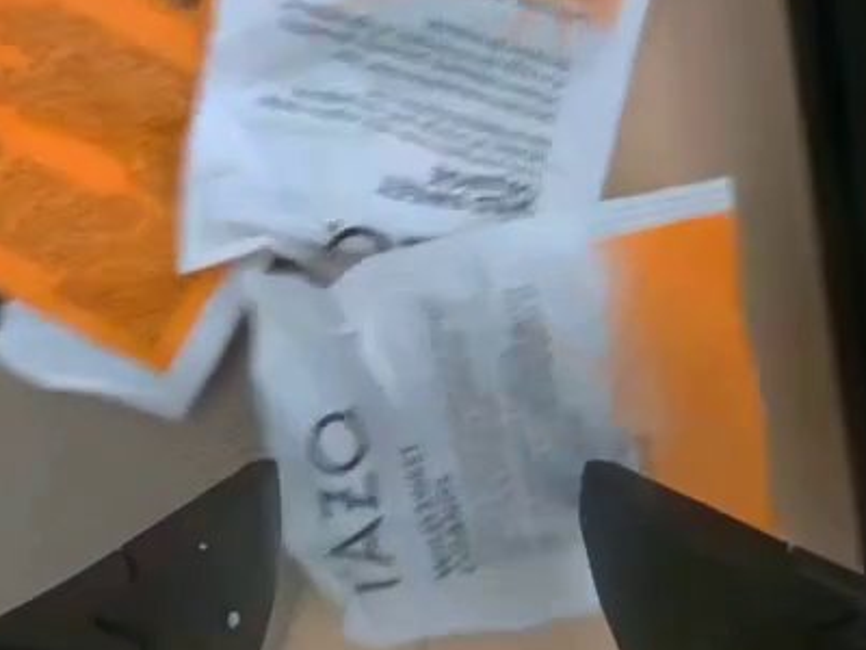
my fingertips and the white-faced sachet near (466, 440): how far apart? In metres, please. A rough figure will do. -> 0.01
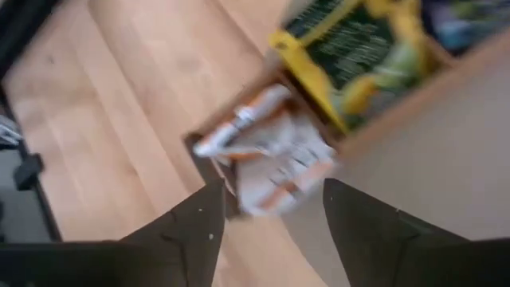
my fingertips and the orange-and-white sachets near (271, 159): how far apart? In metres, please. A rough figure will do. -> 0.05
